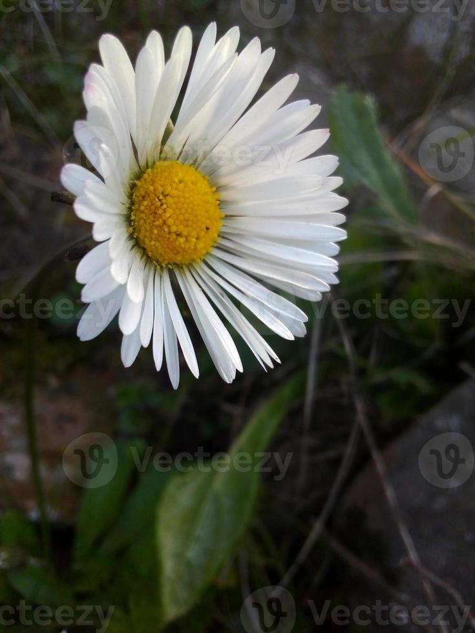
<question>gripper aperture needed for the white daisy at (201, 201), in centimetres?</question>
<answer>2.6 cm</answer>
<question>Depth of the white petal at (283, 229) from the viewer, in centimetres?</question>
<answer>6.3 cm</answer>
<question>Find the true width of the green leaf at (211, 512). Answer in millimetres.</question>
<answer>8 mm</answer>
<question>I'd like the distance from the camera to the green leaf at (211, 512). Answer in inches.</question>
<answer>3.1 in</answer>
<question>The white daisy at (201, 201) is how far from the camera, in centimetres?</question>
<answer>6.3 cm</answer>
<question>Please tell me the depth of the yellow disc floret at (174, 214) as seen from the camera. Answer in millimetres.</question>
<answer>60 mm</answer>
